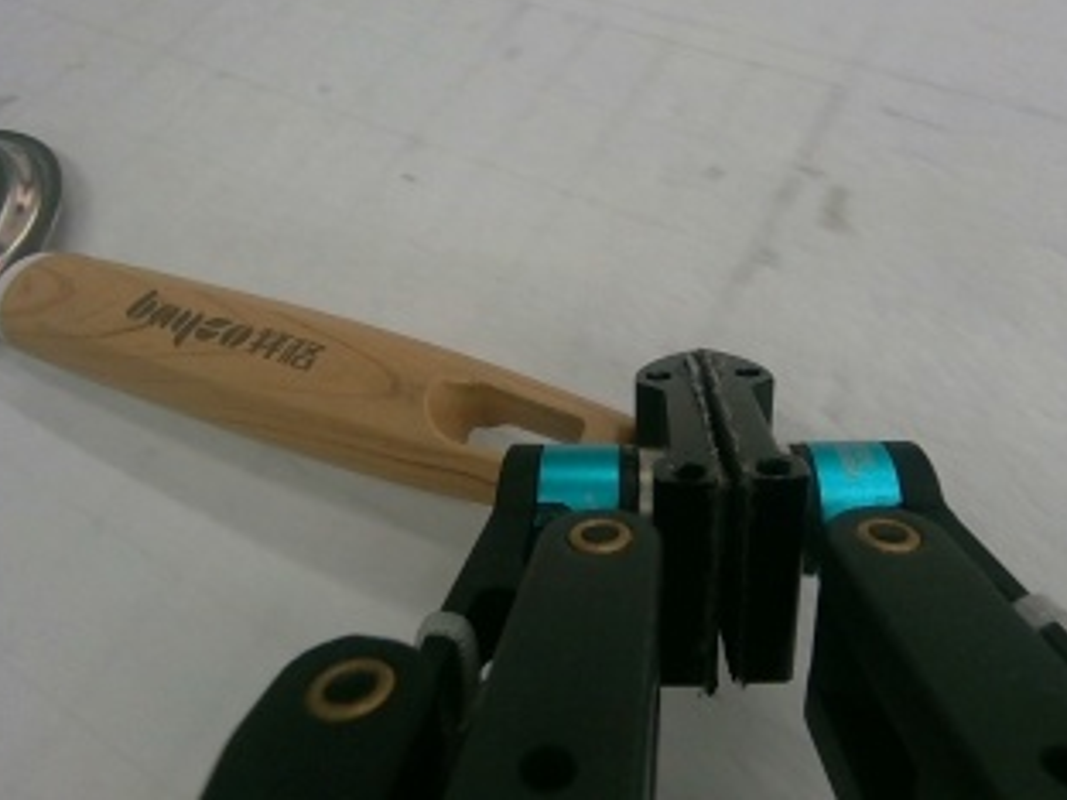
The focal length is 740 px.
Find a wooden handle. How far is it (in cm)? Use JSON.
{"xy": [278, 370], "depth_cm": 12.2}
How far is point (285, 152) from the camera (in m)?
0.16
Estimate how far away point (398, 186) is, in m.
0.15
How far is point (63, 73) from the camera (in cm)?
18.2
